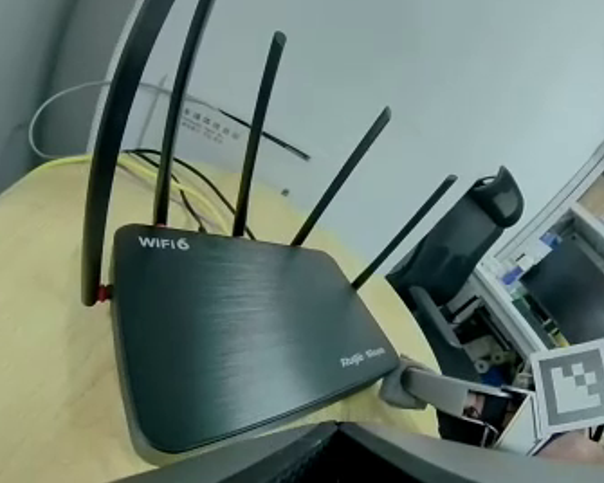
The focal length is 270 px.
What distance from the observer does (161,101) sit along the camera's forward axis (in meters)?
0.436

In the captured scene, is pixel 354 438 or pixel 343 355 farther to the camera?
pixel 343 355

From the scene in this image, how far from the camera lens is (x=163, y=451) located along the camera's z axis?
0.105m

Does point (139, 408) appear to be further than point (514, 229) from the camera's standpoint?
No

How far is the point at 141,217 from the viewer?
29.0 cm

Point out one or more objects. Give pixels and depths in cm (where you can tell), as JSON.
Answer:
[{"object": "black office chair", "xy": [460, 233], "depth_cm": 103.7}, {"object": "round pale wooden table", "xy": [2, 366]}, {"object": "flat dark-grey plastic router", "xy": [238, 352], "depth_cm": 17.6}]

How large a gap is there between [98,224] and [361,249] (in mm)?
746

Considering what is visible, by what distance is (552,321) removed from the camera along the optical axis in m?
1.067

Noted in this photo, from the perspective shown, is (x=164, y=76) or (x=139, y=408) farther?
(x=164, y=76)

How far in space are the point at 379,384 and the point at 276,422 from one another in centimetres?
17.5

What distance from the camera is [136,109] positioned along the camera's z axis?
431mm

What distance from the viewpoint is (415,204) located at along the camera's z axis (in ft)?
2.521

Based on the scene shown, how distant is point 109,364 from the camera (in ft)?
0.520

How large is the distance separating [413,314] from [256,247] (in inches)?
26.77

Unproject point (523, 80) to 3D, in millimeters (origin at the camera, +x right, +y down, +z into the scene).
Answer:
(581, -473, 561)

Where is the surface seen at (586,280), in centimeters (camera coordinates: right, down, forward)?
(148.9, 14.9, 97.1)

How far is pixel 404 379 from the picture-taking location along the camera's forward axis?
0.799ft

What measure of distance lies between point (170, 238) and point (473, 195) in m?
1.049
